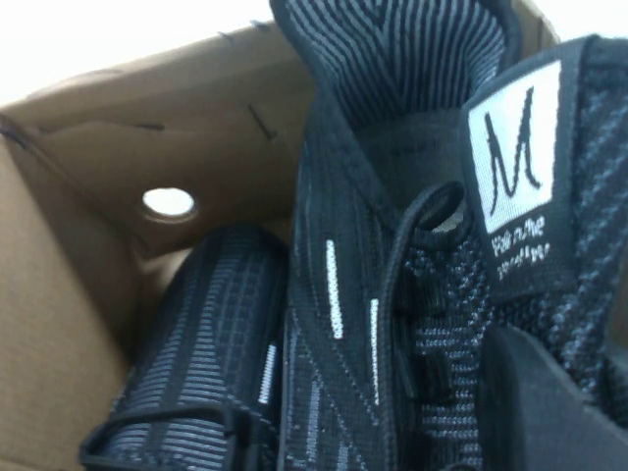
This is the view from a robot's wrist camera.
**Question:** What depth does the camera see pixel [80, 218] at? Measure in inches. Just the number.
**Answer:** 10.7

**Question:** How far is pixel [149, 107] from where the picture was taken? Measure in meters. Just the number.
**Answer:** 0.234

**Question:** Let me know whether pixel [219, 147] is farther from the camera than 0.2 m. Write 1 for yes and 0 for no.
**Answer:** 1

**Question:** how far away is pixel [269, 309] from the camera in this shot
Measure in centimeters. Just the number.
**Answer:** 24.0

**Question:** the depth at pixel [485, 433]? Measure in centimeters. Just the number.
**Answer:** 11.0

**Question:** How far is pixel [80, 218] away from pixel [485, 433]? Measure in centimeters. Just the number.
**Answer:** 21.8

